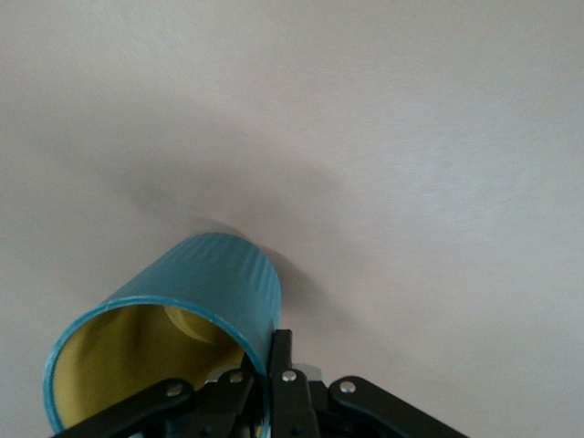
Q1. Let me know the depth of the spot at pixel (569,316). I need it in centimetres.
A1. Maybe 22.1 cm.

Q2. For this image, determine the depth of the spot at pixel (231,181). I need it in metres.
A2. Around 0.225 m.

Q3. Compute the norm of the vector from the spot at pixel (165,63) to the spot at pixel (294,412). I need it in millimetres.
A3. Roughly 210 mm.

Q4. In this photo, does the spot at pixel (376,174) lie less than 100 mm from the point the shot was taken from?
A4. No.

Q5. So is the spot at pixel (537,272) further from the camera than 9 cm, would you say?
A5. Yes.

